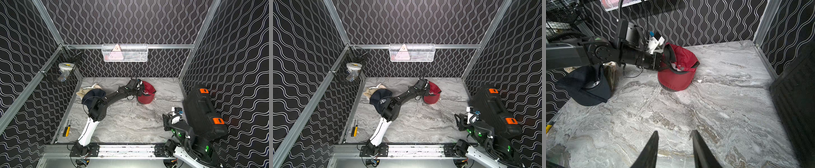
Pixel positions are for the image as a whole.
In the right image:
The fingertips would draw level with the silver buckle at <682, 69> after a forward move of 0.40 m.
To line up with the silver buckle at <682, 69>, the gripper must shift right.
